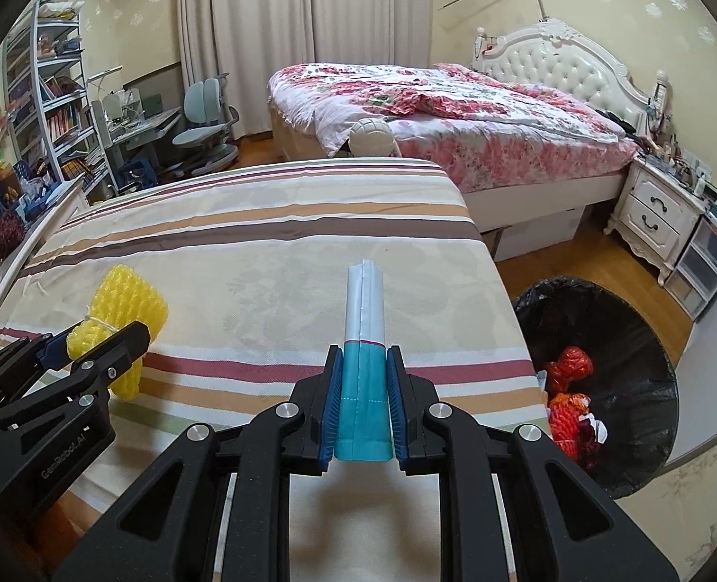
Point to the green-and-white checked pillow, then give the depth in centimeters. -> not in this picture
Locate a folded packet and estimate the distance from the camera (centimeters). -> (x=365, y=338), 12.0 cm
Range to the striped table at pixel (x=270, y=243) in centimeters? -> ~24.5 cm
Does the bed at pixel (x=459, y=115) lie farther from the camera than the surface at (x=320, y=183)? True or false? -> true
